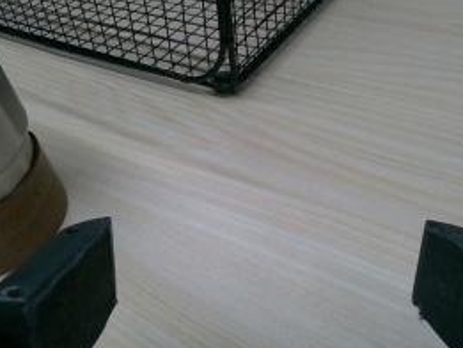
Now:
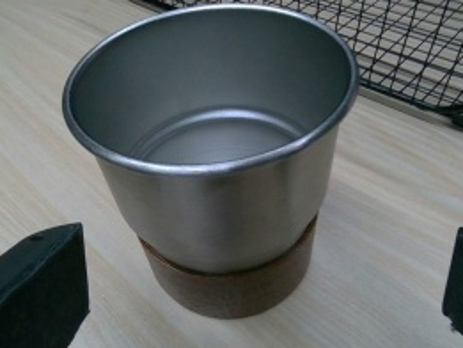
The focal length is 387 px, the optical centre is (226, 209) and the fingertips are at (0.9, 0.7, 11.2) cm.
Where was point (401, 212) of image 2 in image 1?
[153, 169]
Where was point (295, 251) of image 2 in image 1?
[19, 190]
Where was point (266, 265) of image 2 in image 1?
out of view
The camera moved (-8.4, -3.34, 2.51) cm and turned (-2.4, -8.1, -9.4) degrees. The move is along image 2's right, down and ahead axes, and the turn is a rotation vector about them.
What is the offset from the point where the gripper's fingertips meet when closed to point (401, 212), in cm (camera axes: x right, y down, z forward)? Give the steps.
Match in image 1: (153, 169)
Lens distortion: small
With the camera's turn undone = (153, 169) rotated by (2.4, 8.1, 9.4) degrees = (217, 146)
Shift in x = 217 - 401 = -184 px
Pixels from centre = 217 - 226 = -9 px
Depth = (focal length × move right - pixels from centre × move ahead) / shift = (387 × (-8.4) - (-9) × 2.51) / (-184) = (-3250.8 - (-22.59)) / (-184) = -3228.21 / (-184) = 17.5 cm
Right of the camera = (x - centre x) × depth / focal length = (401 - 226) × 17.5 / 387 = 7.9 cm
Down from the camera = (y - centre y) × depth / focal length = (212 - 209) × 17.5 / 387 = 0.1 cm
From the fingertips = (right, down, depth) - fingertips = (7.9, 0.1, 17.5) - (0.9, 0.7, 11.2) = (7.0, -0.6, 6.3) cm
Between the fingers? no
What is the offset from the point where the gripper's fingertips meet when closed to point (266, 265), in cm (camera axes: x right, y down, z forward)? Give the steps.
Match in image 1: out of view, so can't triangulate
Estimated depth ≈ 12.7 cm
Right of the camera = (x - centre x) × depth / focal length = (266 - 226) × 12.7 / 387 = 1.3 cm
Down from the camera = (y - centre y) × depth / focal length = (265 - 209) × 12.7 / 387 = 1.8 cm
From the fingertips = (right, down, depth) - fingertips = (1.3, 1.8, 12.7) - (0.9, 0.7, 11.2) = (0.4, 1.1, 1.5) cm
Between the fingers? maybe
